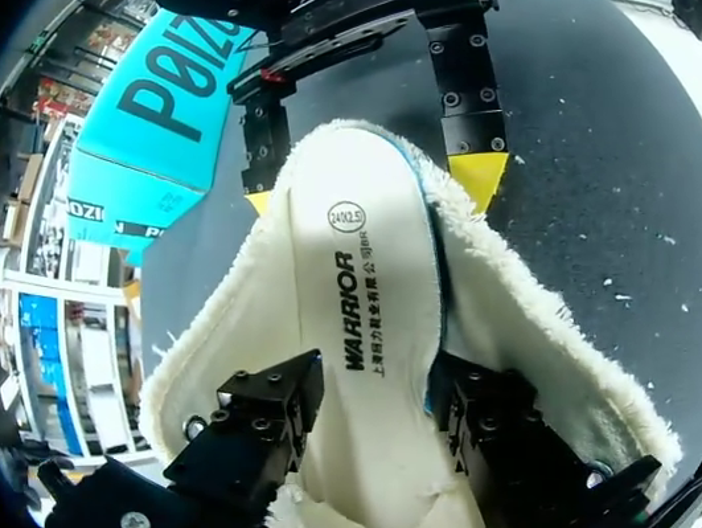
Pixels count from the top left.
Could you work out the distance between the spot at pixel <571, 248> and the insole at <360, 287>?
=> Approximately 8.8 centimeters.
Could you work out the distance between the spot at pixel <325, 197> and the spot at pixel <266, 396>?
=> Approximately 7.2 centimeters.
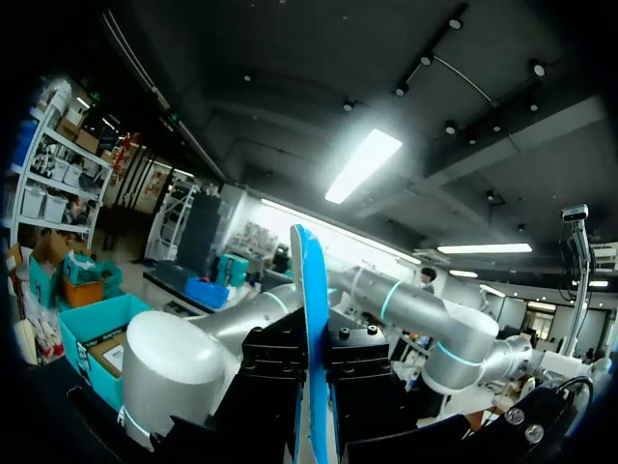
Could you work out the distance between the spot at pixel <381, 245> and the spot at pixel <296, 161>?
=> Approximately 269.1 centimeters.
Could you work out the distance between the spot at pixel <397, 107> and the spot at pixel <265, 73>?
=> Approximately 148.6 centimeters.
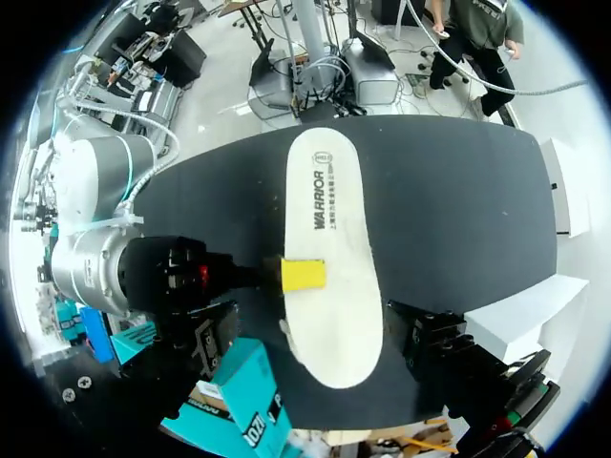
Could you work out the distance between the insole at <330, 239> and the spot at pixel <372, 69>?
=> Approximately 105.1 centimeters.
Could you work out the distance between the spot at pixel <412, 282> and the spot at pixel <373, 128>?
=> Approximately 27.6 centimeters.
